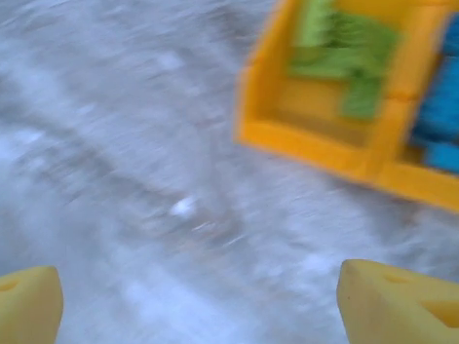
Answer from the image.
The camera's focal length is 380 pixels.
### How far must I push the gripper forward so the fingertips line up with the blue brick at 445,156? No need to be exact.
~19 centimetres.

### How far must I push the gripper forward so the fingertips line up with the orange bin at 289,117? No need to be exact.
~28 centimetres.

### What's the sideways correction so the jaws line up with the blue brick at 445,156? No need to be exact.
Right: 19 centimetres.

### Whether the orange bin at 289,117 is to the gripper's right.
Yes.

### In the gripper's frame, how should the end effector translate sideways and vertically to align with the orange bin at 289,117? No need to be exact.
Right: 9 centimetres, then down: 7 centimetres.

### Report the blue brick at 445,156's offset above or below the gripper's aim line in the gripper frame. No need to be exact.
Down: 7 centimetres.

